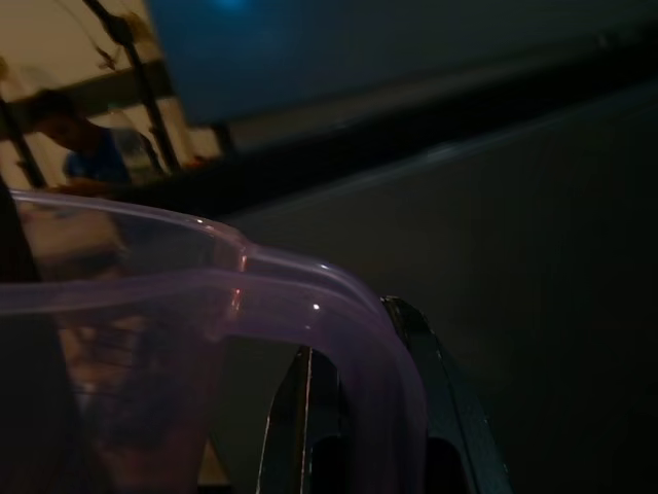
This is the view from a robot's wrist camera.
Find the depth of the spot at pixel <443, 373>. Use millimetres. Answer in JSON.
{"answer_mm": 73}

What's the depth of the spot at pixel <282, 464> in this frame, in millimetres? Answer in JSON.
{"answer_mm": 63}

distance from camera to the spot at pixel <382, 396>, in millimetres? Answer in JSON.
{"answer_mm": 72}

